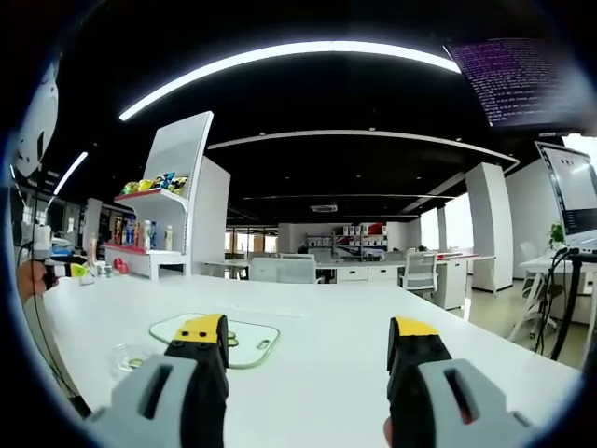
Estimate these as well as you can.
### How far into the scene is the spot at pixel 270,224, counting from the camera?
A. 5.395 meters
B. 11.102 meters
A

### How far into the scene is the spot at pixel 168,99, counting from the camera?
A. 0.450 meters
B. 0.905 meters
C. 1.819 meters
C

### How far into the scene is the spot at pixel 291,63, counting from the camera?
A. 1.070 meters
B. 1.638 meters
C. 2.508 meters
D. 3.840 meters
B

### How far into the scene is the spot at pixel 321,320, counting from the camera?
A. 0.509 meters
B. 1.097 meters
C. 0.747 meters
A

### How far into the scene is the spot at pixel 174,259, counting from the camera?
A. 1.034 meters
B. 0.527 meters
A

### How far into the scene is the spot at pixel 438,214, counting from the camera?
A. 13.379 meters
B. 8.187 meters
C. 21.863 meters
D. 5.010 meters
D

